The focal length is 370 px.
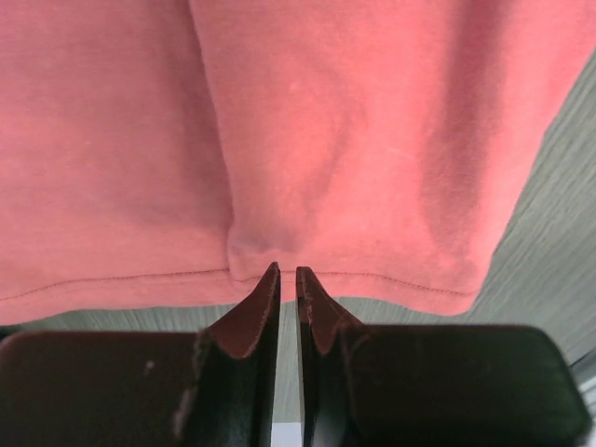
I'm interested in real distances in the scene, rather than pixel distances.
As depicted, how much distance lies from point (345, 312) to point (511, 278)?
5.53 inches

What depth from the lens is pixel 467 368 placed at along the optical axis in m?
0.032

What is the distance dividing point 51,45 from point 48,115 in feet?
0.079

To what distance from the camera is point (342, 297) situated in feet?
0.652

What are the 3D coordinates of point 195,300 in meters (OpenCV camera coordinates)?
(-0.053, 0.038, 0.186)

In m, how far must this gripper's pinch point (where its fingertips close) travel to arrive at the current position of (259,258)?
0.016

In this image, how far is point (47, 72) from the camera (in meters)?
0.106

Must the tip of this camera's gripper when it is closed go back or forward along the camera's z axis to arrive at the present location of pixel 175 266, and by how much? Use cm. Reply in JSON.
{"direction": "forward", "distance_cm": 2.0}

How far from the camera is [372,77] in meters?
0.104

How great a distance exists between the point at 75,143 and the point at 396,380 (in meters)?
0.131

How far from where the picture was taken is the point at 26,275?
172 millimetres

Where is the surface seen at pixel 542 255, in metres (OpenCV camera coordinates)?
(0.122, 0.015, 0.181)

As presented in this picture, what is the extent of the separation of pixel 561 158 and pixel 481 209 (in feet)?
0.131

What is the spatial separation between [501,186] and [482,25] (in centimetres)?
5.5

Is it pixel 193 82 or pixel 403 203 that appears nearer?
pixel 193 82

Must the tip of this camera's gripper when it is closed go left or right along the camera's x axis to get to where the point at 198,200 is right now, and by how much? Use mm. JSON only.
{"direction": "left", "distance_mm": 36}

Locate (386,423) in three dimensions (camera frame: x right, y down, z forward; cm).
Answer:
(0.7, 1.6, 2.9)

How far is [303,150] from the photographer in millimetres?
119

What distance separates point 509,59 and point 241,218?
9.7cm

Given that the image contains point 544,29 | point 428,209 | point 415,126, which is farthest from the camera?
point 428,209

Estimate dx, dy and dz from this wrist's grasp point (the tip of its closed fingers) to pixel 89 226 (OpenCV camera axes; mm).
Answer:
(-84, -18, 2)

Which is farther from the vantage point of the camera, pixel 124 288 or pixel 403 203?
pixel 124 288

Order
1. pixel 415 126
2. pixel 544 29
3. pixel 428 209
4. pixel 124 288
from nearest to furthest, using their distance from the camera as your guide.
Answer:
pixel 544 29 → pixel 415 126 → pixel 428 209 → pixel 124 288

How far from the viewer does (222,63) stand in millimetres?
96

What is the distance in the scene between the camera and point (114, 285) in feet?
0.582

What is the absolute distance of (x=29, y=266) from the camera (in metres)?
0.169
